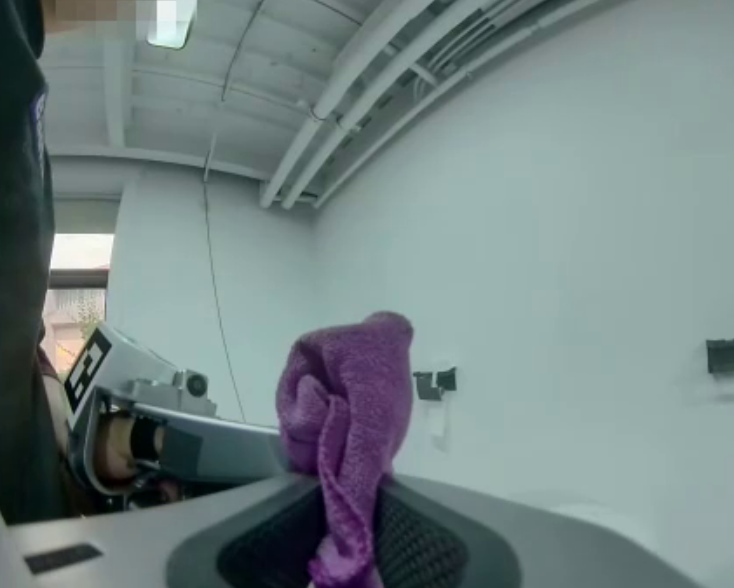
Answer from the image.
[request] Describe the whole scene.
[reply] A gripper holds a bunched-up purple cloth in a room with pale walls and pipes along the ceiling. On the left, a person in dark clothing stands near another device with a black-and-white square marker on it. A window is visible behind them, and a ceiling light is on above.
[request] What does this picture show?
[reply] It shows a purple fabric item held in a gripper inside a pale-walled room, with a person and another device at the left.
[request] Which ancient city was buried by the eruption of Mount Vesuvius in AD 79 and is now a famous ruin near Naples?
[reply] Pompeii
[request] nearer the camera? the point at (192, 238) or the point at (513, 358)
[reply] the point at (513, 358)
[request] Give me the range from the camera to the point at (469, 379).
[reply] 1.1 metres
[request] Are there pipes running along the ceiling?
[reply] Yes, there are.
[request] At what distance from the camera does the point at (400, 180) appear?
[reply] 1.6 metres
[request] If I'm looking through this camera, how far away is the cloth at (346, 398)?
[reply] 0.1 metres
